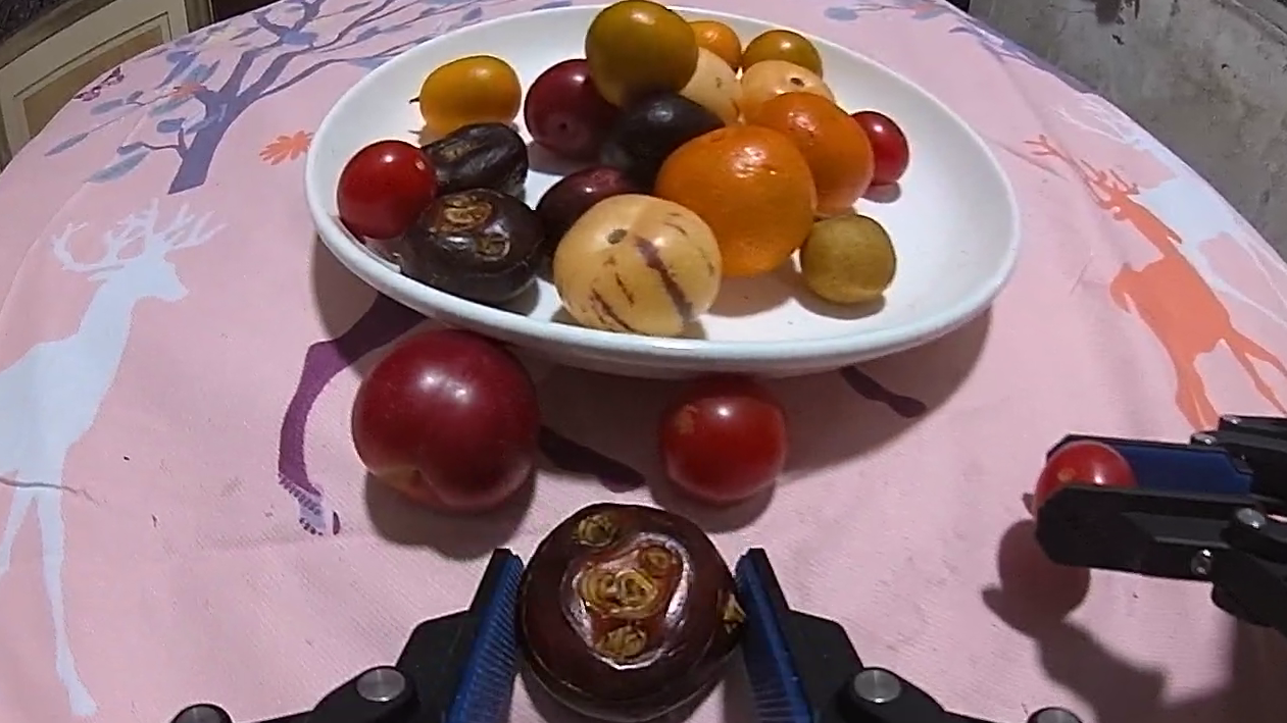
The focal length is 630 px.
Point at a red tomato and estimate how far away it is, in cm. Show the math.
Position in the image: (724, 433)
Opposite edges: (660, 444), (785, 436)
Span in pixels = sqrt((785 - 660)**2 + (444 - 436)**2) = 125 px
Actual span ~ 2.8 cm
Distance from the camera = focal length * actual span / span in pixels = 630 * 2.8 / 125 = 14.1 cm
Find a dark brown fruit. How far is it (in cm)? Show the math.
Position in the image: (633, 617)
Opposite edges: (535, 674), (715, 550)
Span in pixels = sqrt((715 - 535)**2 + (674 - 550)**2) = 219 px
Actual span ~ 3.9 cm
Distance from the camera = focal length * actual span / span in pixels = 630 * 3.9 / 219 = 11.2 cm
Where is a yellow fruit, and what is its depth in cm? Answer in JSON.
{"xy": [638, 47], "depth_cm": 17.0}
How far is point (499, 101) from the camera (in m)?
0.215
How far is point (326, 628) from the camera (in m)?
0.123
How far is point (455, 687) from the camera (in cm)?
7.9
